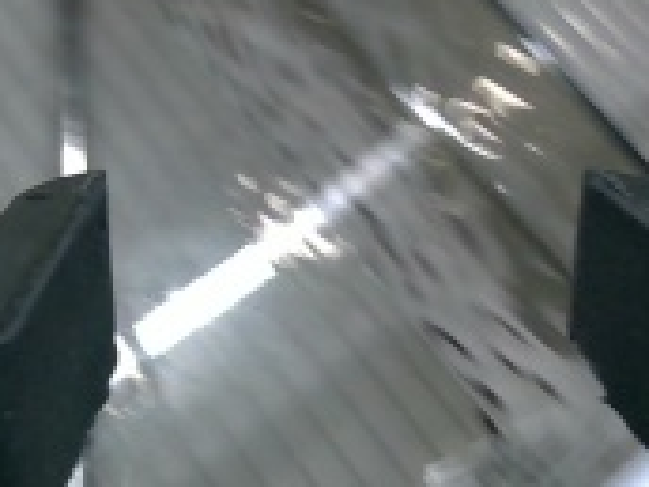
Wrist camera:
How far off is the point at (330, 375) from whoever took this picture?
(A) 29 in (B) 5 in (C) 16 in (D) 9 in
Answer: (D) 9 in
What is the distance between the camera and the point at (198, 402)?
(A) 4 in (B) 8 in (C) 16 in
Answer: (B) 8 in
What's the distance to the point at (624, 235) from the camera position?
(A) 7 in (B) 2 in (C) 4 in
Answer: (C) 4 in
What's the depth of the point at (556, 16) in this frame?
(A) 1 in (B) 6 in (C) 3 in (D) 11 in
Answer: (D) 11 in
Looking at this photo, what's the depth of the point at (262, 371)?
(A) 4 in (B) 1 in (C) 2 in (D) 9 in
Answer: (D) 9 in
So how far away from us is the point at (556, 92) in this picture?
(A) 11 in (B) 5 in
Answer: (A) 11 in
